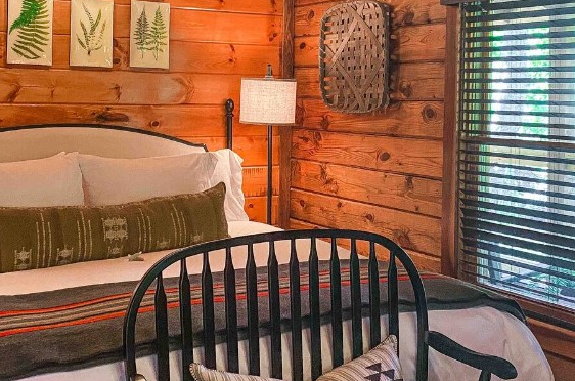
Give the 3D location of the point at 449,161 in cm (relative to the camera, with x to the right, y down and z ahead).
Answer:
(69, -12, 379)

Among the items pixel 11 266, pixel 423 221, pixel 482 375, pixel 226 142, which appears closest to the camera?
pixel 482 375

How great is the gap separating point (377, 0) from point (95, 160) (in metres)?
1.54

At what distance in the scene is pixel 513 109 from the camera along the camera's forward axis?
3.53 meters

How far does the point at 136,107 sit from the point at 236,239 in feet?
7.75

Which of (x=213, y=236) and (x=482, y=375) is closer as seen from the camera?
(x=482, y=375)

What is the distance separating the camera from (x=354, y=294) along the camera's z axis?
247cm

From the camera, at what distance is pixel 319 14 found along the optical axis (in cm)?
473

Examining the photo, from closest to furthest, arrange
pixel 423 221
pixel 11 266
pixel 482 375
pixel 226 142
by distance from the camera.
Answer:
1. pixel 482 375
2. pixel 11 266
3. pixel 423 221
4. pixel 226 142

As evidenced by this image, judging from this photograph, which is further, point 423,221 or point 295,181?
point 295,181

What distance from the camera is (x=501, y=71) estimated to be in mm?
3575

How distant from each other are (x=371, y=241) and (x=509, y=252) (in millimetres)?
1283

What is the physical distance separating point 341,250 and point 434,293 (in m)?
1.30

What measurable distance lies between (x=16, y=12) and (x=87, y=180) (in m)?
0.96

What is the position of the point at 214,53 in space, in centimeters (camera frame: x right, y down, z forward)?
(-39, -73, 472)

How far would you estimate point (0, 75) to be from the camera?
410 cm

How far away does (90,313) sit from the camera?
7.96ft

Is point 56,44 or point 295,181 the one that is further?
point 295,181

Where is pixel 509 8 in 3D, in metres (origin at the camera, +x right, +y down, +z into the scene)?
(0.86, -0.71, 3.51)

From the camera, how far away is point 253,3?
15.9ft

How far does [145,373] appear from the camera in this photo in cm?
228

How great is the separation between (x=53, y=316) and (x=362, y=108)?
2247 millimetres

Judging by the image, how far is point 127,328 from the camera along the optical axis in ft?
7.05
